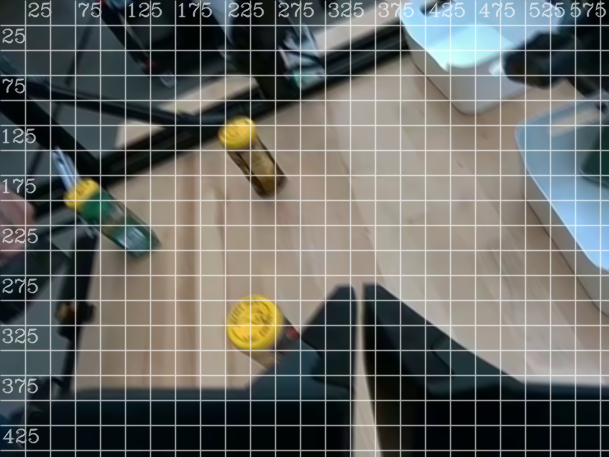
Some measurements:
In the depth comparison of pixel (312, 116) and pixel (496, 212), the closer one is pixel (496, 212).
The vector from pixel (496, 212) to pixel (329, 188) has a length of 21 cm.
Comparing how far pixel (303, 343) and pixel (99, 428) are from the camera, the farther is pixel (303, 343).
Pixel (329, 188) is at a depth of 55 cm.
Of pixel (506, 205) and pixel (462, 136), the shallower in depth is pixel (506, 205).
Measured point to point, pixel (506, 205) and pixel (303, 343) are 43 cm apart.
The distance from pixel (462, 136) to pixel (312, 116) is 24 cm.
